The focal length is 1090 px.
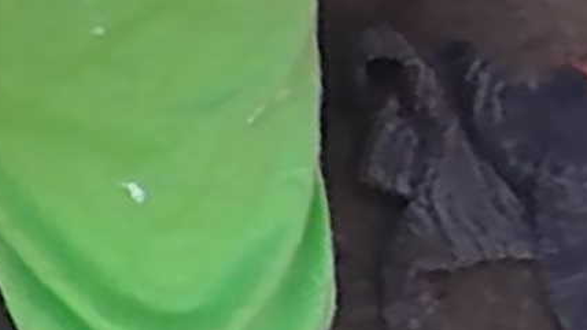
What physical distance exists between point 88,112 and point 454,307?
220mm

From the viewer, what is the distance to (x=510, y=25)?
0.51 meters

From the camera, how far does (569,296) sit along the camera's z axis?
16.68 inches

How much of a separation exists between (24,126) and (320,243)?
0.259 feet

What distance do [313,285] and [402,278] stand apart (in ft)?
0.49

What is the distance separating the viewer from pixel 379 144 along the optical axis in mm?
438

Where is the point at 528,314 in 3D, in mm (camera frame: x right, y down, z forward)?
(89, 57, 426)

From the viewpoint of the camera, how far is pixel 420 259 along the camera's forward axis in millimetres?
417

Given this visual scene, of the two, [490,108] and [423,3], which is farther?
[423,3]

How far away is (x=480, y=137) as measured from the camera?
1.498 ft

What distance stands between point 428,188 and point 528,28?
10.9 centimetres

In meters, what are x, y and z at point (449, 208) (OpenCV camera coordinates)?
(0.060, 0.017, 0.434)

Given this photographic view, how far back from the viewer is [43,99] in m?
0.24

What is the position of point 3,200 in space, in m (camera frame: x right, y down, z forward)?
(-0.070, 0.008, 0.256)

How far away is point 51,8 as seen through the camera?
230mm

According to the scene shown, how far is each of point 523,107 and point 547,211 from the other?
0.06 m

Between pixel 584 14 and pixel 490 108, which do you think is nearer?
pixel 490 108

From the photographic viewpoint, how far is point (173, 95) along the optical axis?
23.5 centimetres

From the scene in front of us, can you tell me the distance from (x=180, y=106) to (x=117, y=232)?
3.6cm

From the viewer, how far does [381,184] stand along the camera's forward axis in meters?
0.44
